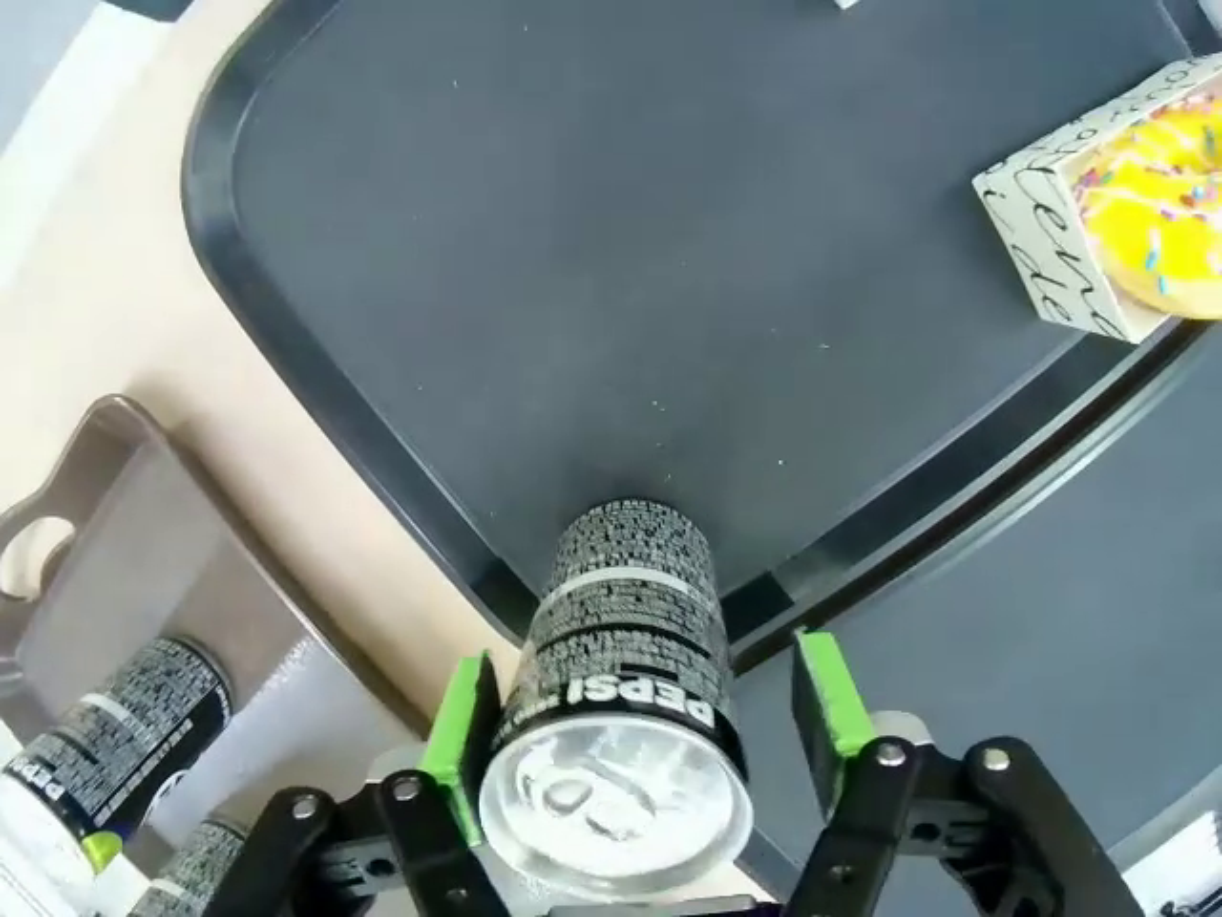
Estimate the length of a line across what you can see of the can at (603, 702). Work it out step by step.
Physical span ≈ 4.1 cm
Edge pixels: (503, 717), (728, 684)
Apparent span = √((728 - 503)² + (717 - 684)²) = 227 px
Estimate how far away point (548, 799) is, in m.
0.108
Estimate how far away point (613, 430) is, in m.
0.214
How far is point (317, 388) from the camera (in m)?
0.214
